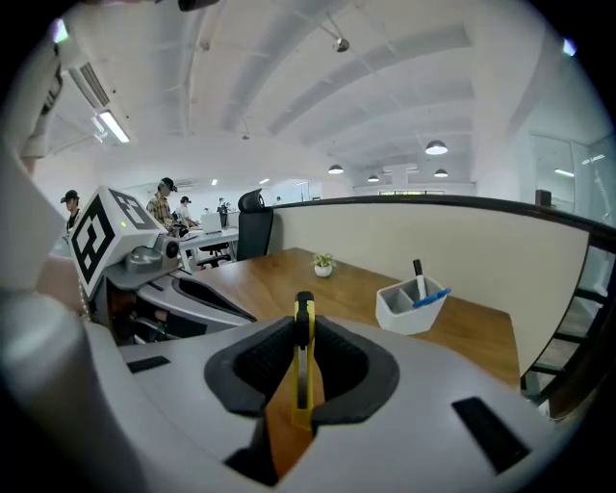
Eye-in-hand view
| the white desk organiser located at (x=409, y=307) z distance from camera | 24.2 cm |
| depth to the black marker located at (x=419, y=278) | 27.8 cm |
| depth to the small potted plant located at (x=323, y=265) | 50.4 cm |
| distance to the spot at pixel (x=269, y=146) minus distance to the spot at pixel (x=328, y=272) | 372.7 cm |
| farther from camera (the spot at pixel (x=329, y=115) vs the blue pen located at (x=430, y=298)) | the spot at pixel (x=329, y=115) |
| lens-to-spot at pixel (x=425, y=300) distance | 19.8 cm |
| camera depth of the spot at pixel (x=311, y=286) | 46.6 cm |
